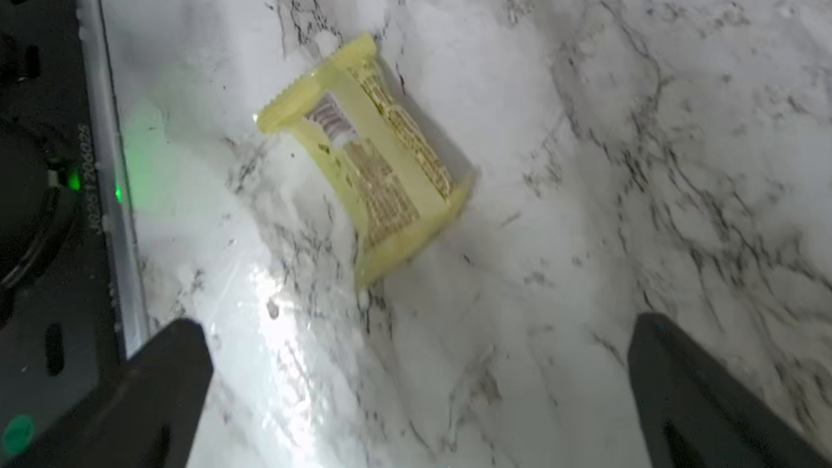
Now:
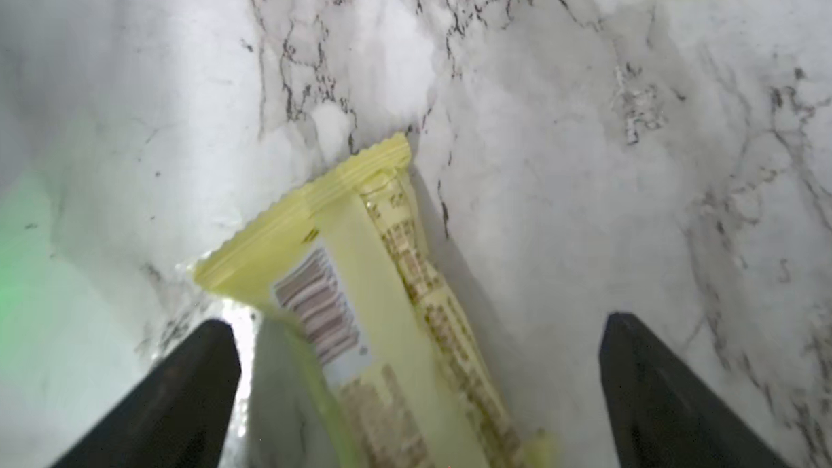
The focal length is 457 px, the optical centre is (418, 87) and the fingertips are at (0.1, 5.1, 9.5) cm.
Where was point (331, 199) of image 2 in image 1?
[330, 73]
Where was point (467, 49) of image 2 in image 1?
out of view
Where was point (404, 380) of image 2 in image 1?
[378, 144]
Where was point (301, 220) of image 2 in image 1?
[314, 81]
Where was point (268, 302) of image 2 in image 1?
[299, 121]
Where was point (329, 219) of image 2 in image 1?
[330, 82]
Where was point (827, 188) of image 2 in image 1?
[636, 29]
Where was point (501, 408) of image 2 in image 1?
[434, 152]
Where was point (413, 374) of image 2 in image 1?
[383, 141]
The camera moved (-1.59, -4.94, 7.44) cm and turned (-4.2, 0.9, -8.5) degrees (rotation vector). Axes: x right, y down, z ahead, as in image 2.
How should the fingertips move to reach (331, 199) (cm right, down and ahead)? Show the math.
Match in image 1: (330, 73)
Lens distortion: small
With the camera's turn undone = (330, 73) rotated by (4.2, -0.9, 8.5) degrees = (328, 26)
Shift in y = 26 - 199 = -173 px
Pixels from centre = 26 - 87 = -61 px
Depth = (focal length * move down - pixels from centre * move ahead) / shift = (457 * (-4.94) - (-61) * 7.44) / (-173) = (-2257.58 - (-453.84)) / (-173) = -1803.74 / (-173) = 10.4 cm
Right of the camera: about -2.0 cm
Down from the camera: about 2.4 cm
From the fingertips = (right, down, depth) - fingertips = (-2.0, 2.4, 10.4) - (0.1, 5.1, 9.5) = (-2.1, -2.7, 0.9) cm
Between the fingers? no
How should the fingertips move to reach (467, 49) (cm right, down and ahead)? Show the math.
Match in image 1: out of view, so can't triangulate
Estimated depth: about 13.5 cm
Right of the camera = (x - centre x) * depth / focal length = (467 - 418) * 13.5 / 457 = 1.4 cm
Down from the camera = (y - centre y) * depth / focal length = (49 - 87) * 13.5 / 457 = -1.1 cm
From the fingertips = (right, down, depth) - fingertips = (1.4, -1.1, 13.5) - (0.1, 5.1, 9.5) = (1.3, -6.2, 4.0) cm
Between the fingers? no
